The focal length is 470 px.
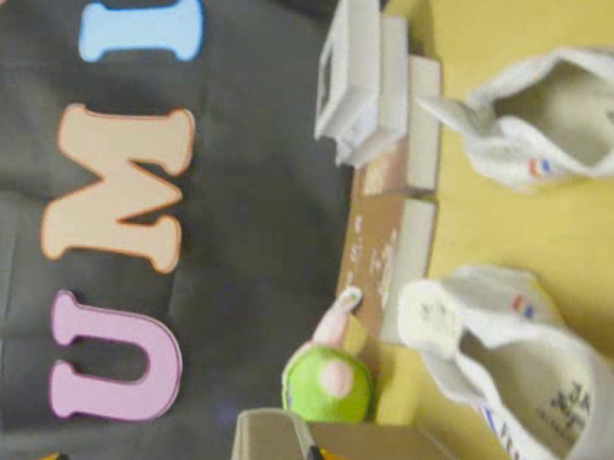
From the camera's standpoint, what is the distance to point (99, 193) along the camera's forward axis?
94.1 centimetres

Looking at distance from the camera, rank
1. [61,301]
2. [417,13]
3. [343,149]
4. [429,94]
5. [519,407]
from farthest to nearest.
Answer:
[61,301] > [343,149] > [417,13] > [429,94] > [519,407]

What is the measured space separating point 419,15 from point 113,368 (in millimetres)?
955

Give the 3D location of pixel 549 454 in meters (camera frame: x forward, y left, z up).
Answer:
(0.159, -0.109, -0.100)

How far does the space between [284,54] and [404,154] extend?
566 mm

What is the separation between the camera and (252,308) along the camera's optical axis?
0.95 metres

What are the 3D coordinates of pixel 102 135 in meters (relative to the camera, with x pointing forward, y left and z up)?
(0.948, 0.433, 0.248)

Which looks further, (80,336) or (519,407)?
(80,336)

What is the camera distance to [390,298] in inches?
20.08

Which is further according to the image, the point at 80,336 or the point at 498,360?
the point at 80,336

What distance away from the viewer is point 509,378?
24.2cm

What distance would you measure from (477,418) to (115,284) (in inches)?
31.82

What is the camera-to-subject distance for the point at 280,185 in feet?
3.19

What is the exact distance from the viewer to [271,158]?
0.97 meters

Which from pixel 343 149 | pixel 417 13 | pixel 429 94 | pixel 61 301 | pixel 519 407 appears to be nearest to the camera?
pixel 519 407

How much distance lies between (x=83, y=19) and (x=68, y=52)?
10.7 cm

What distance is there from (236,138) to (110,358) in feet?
1.98

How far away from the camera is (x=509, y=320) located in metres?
0.22

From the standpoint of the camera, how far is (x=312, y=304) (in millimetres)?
966

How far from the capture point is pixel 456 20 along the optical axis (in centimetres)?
47.7

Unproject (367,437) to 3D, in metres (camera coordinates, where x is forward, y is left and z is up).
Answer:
(0.356, -0.058, -0.191)

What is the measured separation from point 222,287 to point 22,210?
49.7 cm

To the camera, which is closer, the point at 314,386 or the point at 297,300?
the point at 314,386
